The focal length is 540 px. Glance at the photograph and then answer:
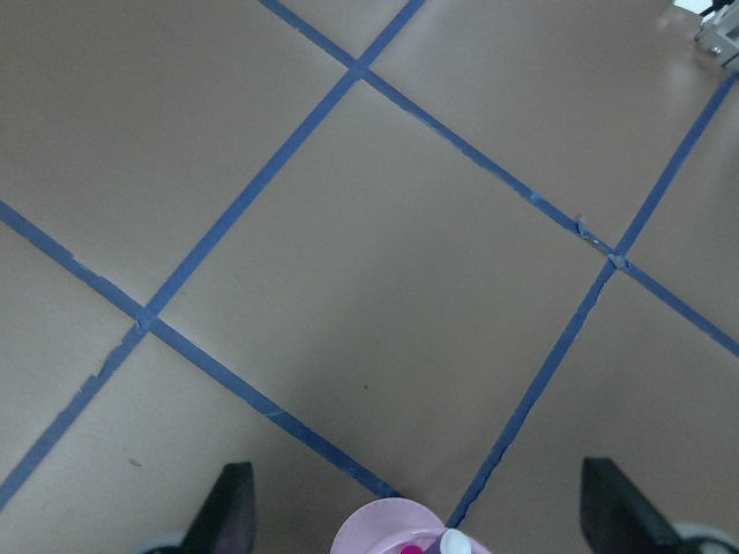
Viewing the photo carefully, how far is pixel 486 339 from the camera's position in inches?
15.14

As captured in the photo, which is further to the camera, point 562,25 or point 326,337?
point 562,25

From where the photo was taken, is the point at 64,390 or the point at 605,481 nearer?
the point at 605,481

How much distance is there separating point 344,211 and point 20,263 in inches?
8.52

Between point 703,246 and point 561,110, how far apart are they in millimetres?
157

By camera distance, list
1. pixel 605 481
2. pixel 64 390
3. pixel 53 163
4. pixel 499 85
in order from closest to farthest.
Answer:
pixel 605 481, pixel 64 390, pixel 53 163, pixel 499 85

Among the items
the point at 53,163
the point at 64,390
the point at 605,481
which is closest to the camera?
the point at 605,481

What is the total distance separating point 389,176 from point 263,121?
0.100 m

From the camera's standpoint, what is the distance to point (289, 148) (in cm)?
39.0

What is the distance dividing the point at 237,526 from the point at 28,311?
0.978ft

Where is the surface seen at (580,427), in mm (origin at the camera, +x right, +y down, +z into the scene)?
(148, 106, 382)

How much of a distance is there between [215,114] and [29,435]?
24.4 centimetres

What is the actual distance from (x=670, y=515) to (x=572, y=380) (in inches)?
4.59

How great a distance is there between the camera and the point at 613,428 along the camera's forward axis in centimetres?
38.6

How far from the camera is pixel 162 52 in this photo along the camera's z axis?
390 millimetres

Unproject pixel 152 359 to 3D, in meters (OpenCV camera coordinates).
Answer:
(-0.143, 0.052, 0.349)

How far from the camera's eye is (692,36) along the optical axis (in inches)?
18.35

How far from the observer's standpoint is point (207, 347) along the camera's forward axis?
1.165 ft

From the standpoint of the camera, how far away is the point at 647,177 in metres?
0.431

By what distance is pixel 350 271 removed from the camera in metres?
0.380

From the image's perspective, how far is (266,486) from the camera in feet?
1.129

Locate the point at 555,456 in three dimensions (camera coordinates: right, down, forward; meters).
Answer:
(0.129, 0.125, 0.376)
